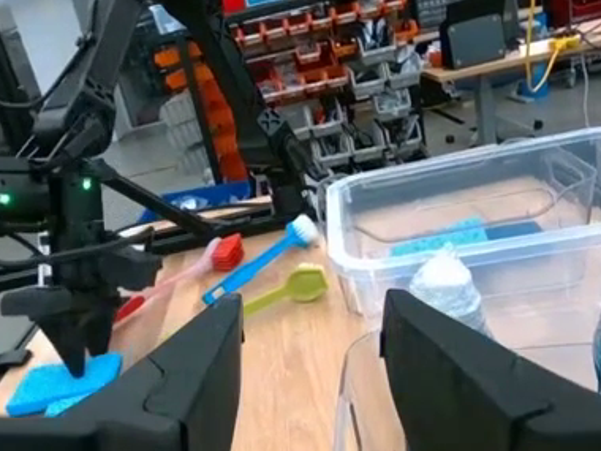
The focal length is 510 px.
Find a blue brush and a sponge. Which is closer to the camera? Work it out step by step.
Blue brush: pixel (304, 234), depth ≈ 69.3 cm
Sponge: pixel (46, 386), depth ≈ 50.9 cm
Compare the depths: 50.9 < 69.3
Closer to the camera: sponge
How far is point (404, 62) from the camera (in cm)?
225.4
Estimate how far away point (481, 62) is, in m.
2.257
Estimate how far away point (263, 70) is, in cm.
244.7
